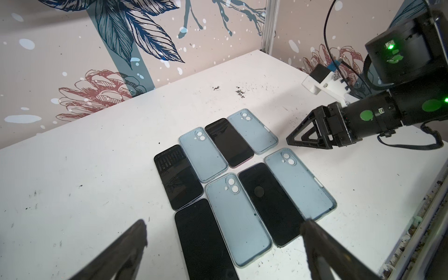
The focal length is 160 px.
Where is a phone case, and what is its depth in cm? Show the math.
Pixel: (245, 232)
Opposite edges: (220, 227), (255, 210)
Size in pixels = √((255 − 220)² + (227 − 210)²) = 39 px
Real size ≈ 7.4 cm
Distance from the camera = focal length × real size / size in pixels = 160 × 7.4 / 39 = 30.4 cm
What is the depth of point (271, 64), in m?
0.679
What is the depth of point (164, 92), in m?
0.578
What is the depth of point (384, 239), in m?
0.273
